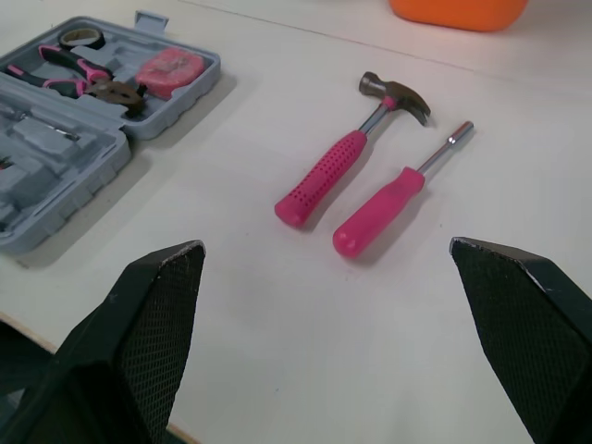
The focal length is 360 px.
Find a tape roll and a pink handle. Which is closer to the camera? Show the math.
Tape roll: pixel (89, 37), depth ≈ 39.2 cm
Pink handle: pixel (379, 212), depth ≈ 23.6 cm
Comparison: 23.6 < 39.2
Closer: pink handle
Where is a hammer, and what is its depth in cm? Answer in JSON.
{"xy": [294, 208], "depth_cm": 24.6}
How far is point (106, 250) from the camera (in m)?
0.24
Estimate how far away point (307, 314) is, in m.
0.21
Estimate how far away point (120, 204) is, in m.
0.26
